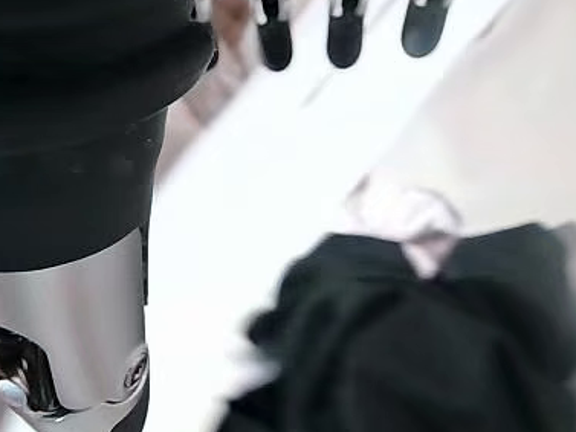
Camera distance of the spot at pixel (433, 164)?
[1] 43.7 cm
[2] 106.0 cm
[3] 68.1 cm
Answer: 1
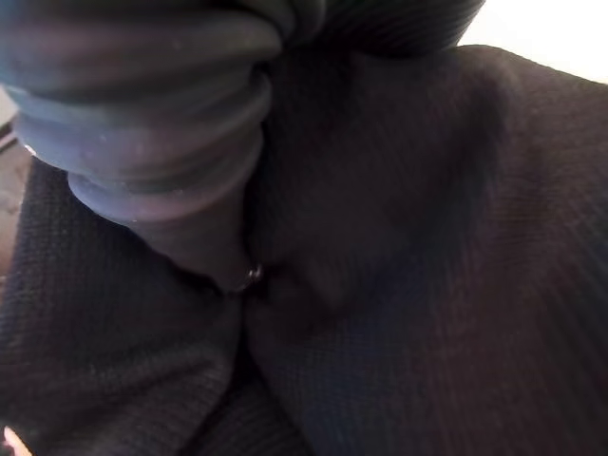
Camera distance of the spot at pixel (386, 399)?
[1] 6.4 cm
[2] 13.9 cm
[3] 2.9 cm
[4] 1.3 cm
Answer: 1
